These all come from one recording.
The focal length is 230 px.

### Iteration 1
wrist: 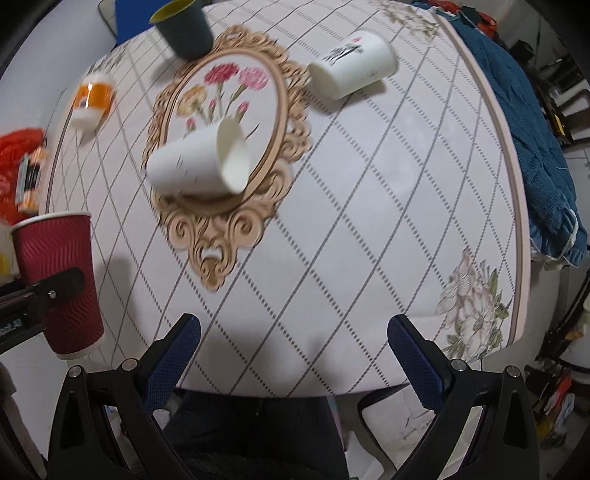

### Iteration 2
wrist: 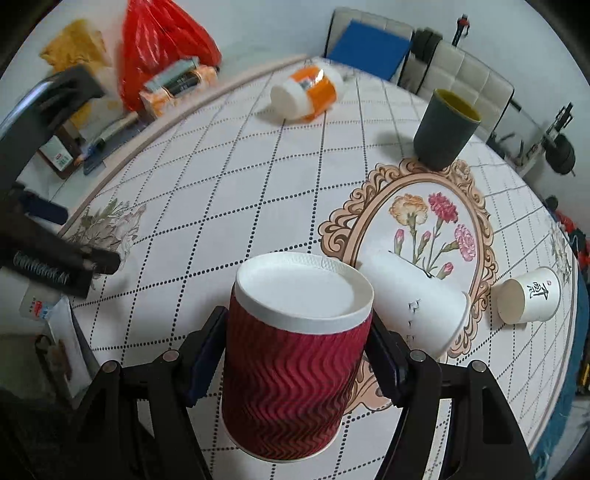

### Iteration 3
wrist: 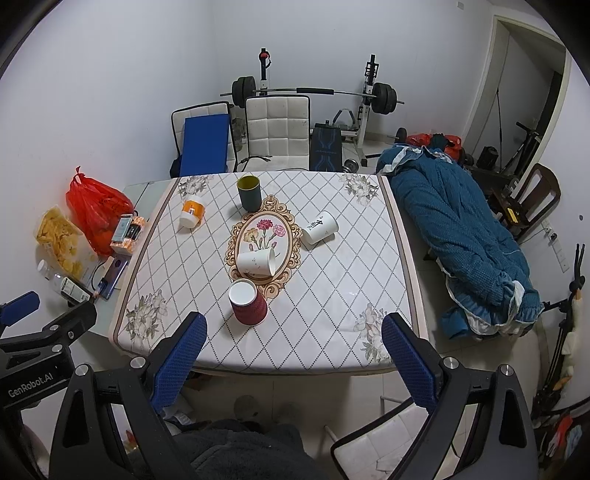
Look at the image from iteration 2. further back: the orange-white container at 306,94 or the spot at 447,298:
orange-white container at 306,94
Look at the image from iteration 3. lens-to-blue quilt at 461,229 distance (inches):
43.5
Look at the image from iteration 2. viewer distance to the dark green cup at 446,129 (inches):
7.9
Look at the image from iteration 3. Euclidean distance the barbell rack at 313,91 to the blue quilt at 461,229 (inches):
65.4
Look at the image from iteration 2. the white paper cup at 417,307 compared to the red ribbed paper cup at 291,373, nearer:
red ribbed paper cup
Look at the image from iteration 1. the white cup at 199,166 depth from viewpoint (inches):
6.5
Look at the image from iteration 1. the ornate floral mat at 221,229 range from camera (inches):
9.0
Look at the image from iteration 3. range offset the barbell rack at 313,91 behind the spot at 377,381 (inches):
25.4
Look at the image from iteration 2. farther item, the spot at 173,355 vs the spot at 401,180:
spot at 401,180
